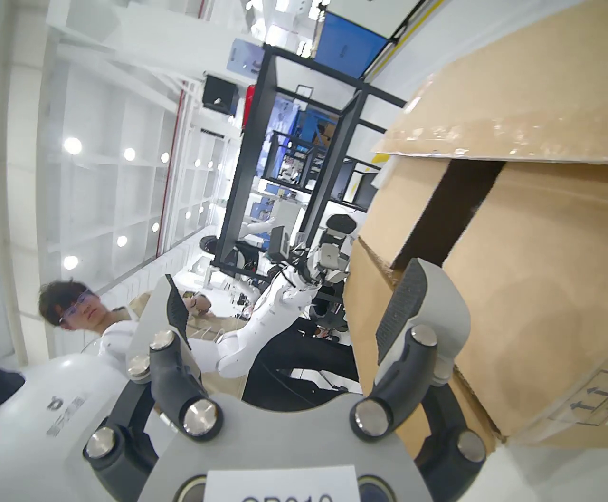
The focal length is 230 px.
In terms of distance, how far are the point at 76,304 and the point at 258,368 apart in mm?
760

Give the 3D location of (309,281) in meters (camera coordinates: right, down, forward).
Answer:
(0.028, 0.064, 0.497)

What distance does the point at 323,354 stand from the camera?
93.3 cm

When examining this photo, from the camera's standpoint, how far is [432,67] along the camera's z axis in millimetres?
1648

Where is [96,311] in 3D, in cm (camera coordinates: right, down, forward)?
(-81.7, 23.4, 91.8)

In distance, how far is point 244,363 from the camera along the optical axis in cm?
64.9

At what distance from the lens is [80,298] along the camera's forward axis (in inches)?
34.95

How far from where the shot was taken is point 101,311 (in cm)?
93.7

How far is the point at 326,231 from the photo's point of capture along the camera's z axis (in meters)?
0.454

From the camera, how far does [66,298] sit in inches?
33.94

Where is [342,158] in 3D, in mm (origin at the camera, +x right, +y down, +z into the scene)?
(161, -333, 806)

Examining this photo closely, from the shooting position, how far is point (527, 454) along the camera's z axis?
0.194 metres

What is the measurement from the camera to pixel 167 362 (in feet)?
0.237

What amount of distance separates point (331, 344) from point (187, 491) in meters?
0.981
